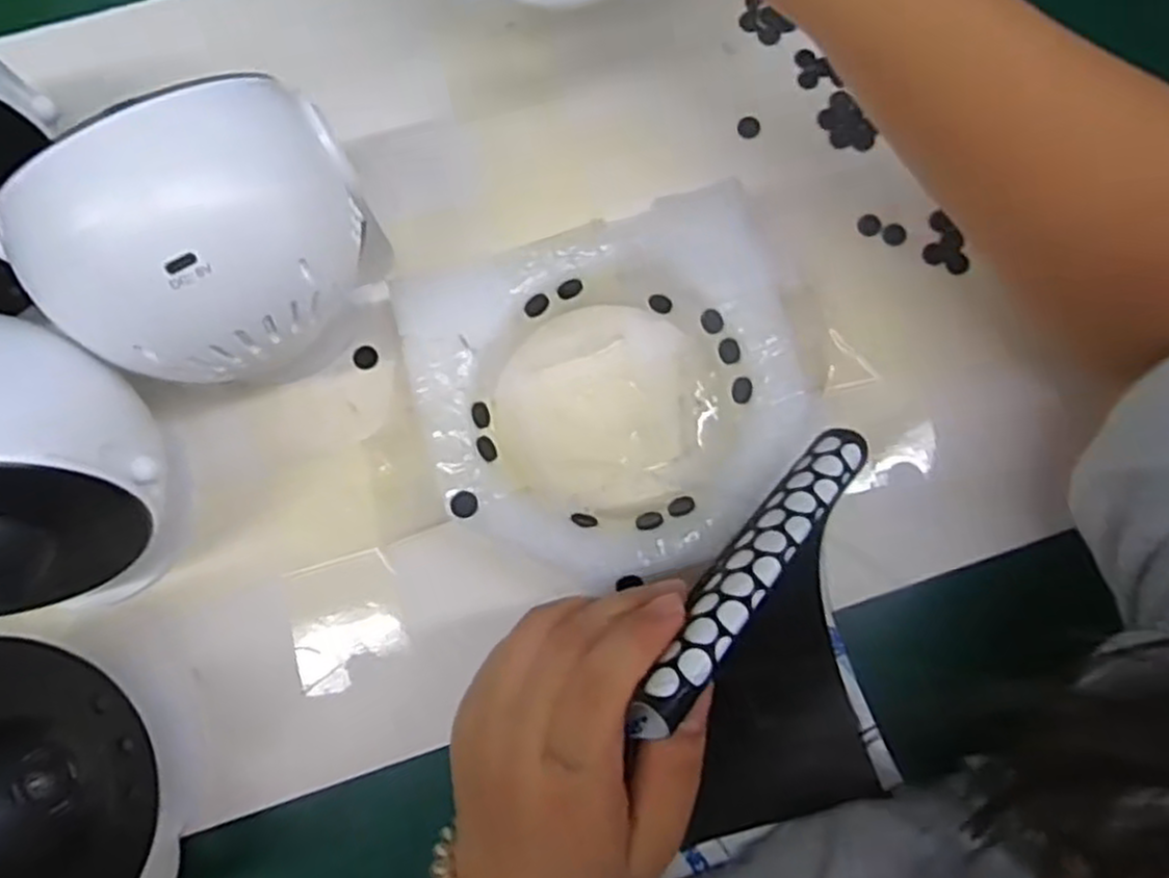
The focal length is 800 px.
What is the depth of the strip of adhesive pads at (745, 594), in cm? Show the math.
Edge pixels: (849, 429), (627, 738)
Real size: about 11.8 cm
Size in pixels = sqrt((849 - 627)^2 + (738 - 429)^2) = 380 px
Distance = focal length * real size / size in pixels = 800 * 11.8 / 380 = 24.8 cm
